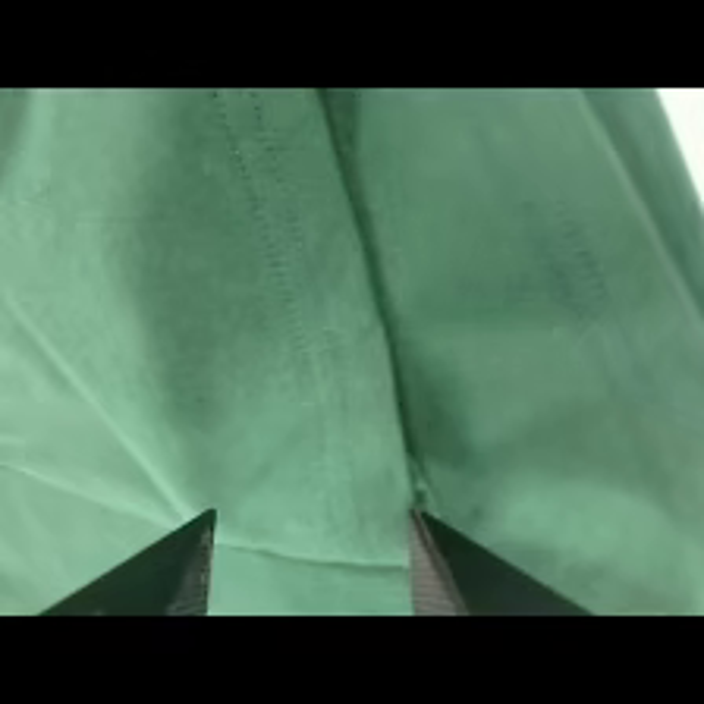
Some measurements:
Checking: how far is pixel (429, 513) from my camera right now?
Approx. 18.6 cm.
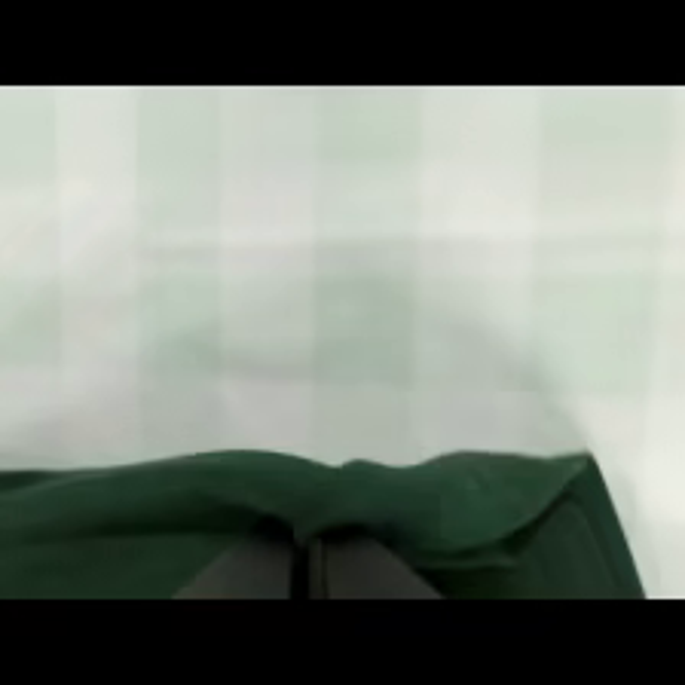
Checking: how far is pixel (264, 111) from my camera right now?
Approx. 26.4 cm.
